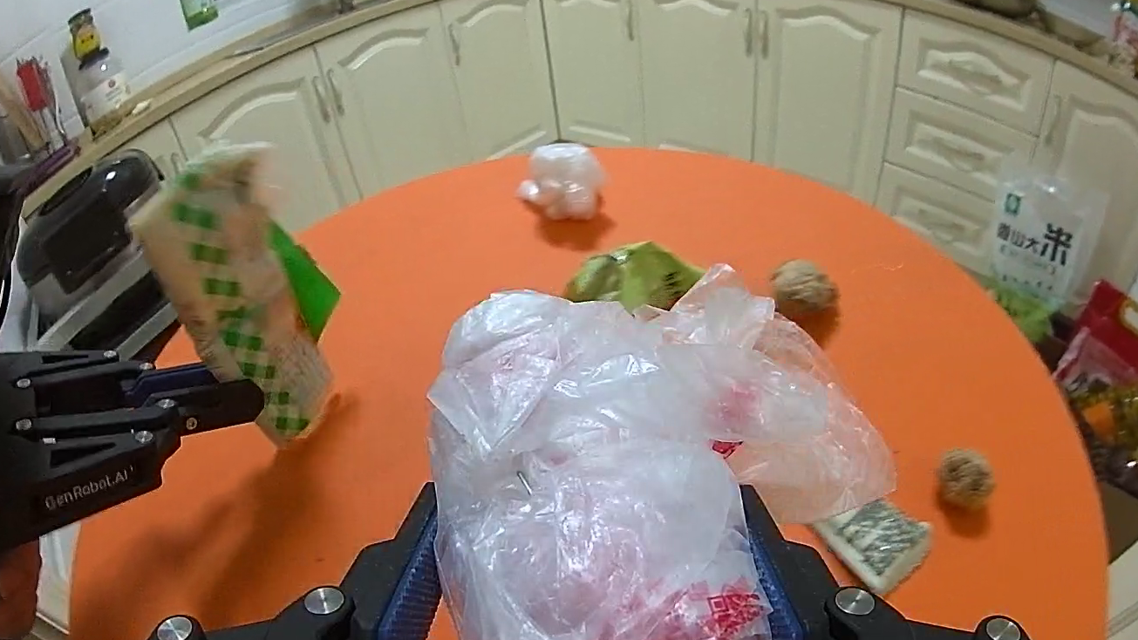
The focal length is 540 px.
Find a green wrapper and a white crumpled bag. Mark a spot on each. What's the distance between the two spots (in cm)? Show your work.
Green wrapper: at (635, 275), depth: about 22.5 cm
White crumpled bag: at (561, 179), depth: about 30.1 cm
Gap across the image: about 7.8 cm
Depth gap = 30.1 - 22.5 = 7.6 cm
Total distance = sqrt(gap across the image^2 + depth gap^2) = sqrt(7.8^2 + 7.6^2) = 10.9 cm
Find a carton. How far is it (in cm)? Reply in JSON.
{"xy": [242, 288], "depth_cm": 16.3}
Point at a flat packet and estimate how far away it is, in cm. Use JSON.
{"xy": [875, 536], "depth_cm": 15.2}
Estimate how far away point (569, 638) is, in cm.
7.7
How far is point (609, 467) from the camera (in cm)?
9.5
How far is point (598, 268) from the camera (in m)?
0.229
